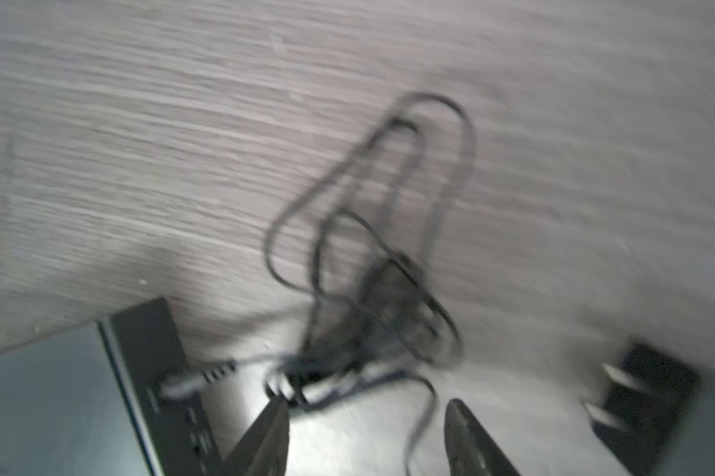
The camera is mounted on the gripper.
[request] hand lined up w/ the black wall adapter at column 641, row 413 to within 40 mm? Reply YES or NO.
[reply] NO.
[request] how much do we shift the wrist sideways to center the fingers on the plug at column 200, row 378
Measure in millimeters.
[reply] 59 mm to the left.
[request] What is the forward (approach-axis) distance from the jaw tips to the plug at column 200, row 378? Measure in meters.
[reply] 0.019 m.
